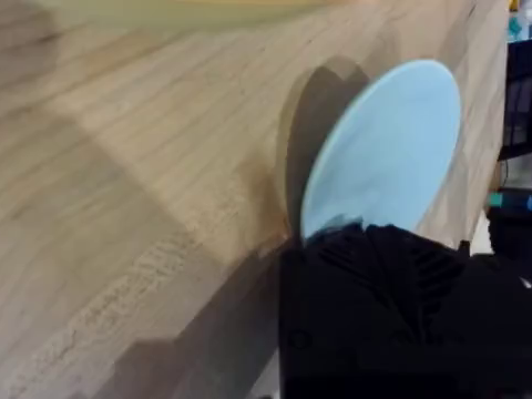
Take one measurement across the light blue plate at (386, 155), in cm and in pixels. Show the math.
True span ≈ 7.9 cm
Edge pixels: (354, 221), (434, 61)
Span in pixels = √((434 - 354)² + (221 - 61)²) = 179 px
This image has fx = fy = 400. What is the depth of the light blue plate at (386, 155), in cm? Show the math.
Distance from the camera = focal length × true span / span in pixels = 400 × 7.9 / 179 = 17.7 cm
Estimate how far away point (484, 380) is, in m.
0.101
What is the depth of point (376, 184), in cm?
19.3
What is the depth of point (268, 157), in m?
0.157
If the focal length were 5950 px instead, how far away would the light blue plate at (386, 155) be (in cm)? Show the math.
Distance from the camera = focal length × true span / span in pixels = 5950 × 7.9 / 179 = 262.6 cm
